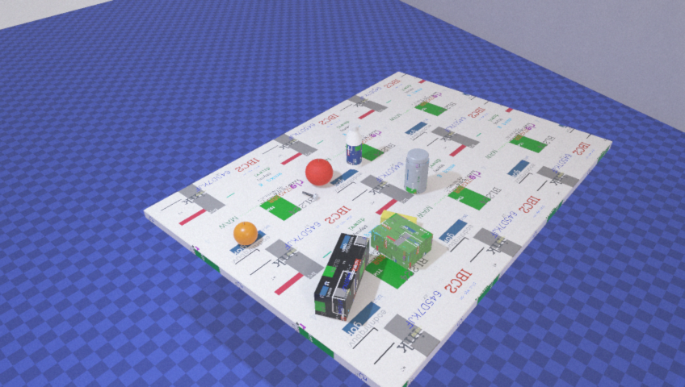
1. Along the viewing direction, how far away is point <96, 260>?
around 220 centimetres
2. For this image, determine the depth of the box at pixel <401, 240>.
around 128 centimetres
3. Give me the depth of the jar at pixel <416, 171>.
around 146 centimetres
4. What depth does the camera see the bottle at pixel <354, 147> at?
around 158 centimetres
5. What is the true 3D distance from the bottle at pixel <354, 147> to the jar at pixel <416, 171>?
around 22 centimetres
